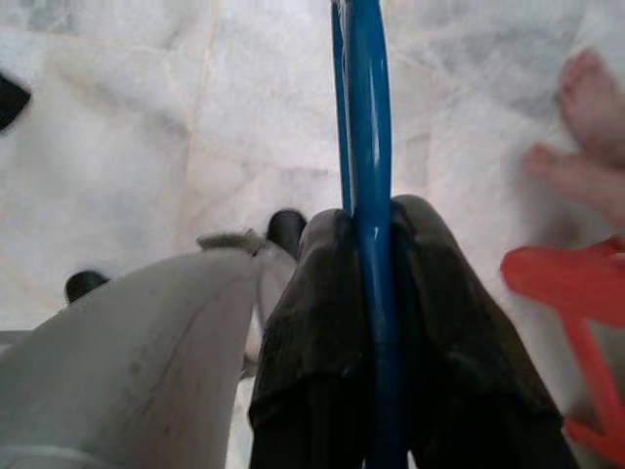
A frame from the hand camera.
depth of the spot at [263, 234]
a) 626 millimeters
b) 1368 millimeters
a) 626 millimeters
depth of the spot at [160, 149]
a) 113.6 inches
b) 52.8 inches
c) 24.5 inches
c) 24.5 inches
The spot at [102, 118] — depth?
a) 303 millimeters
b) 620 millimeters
b) 620 millimeters
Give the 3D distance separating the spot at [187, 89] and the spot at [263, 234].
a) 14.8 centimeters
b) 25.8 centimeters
b) 25.8 centimeters
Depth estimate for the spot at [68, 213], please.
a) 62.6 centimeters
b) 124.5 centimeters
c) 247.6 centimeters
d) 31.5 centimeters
a) 62.6 centimeters
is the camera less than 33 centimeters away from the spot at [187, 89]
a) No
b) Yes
a) No
